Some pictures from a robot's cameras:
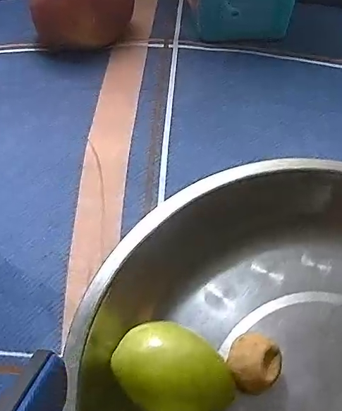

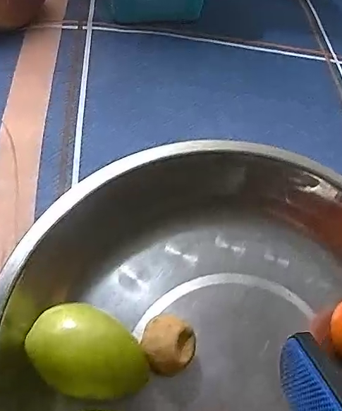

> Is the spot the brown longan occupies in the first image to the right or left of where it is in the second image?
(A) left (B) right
B
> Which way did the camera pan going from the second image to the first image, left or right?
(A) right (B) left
B
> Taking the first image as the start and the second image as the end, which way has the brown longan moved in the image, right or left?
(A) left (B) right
A
